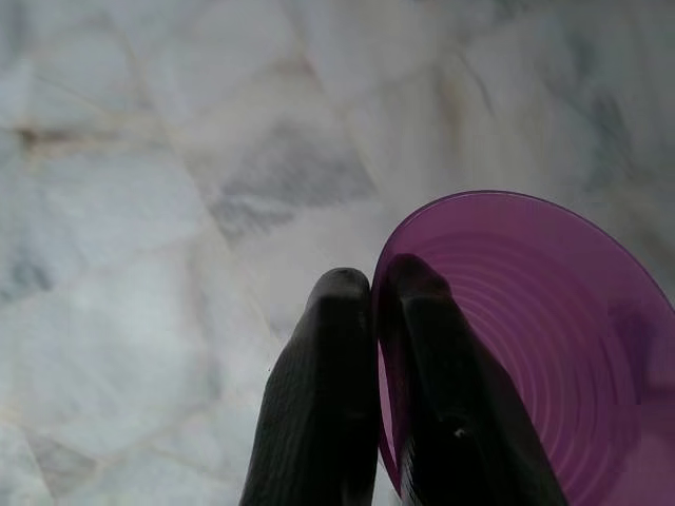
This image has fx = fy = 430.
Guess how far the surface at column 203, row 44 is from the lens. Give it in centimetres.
76.3 cm.
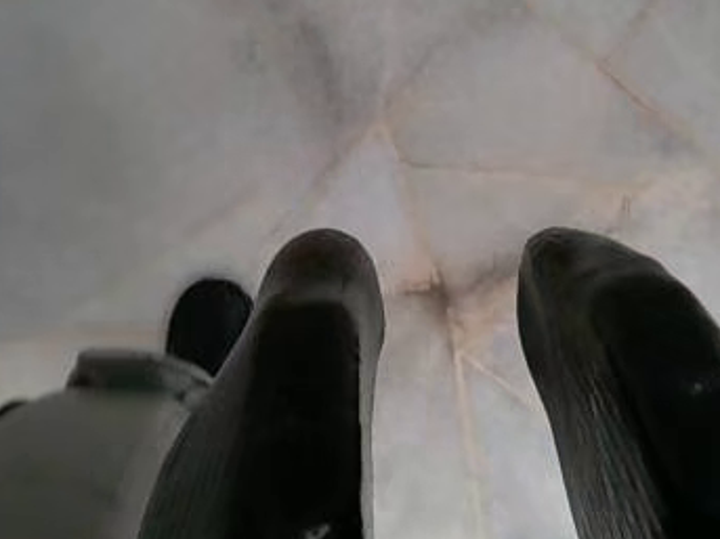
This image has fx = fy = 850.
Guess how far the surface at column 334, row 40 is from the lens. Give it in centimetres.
66.2 cm.
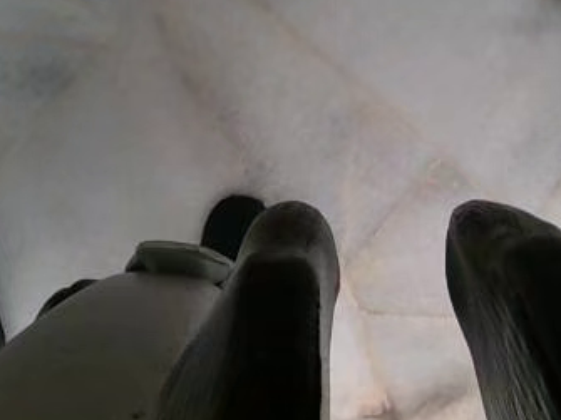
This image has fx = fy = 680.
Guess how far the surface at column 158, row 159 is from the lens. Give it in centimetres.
65.3 cm.
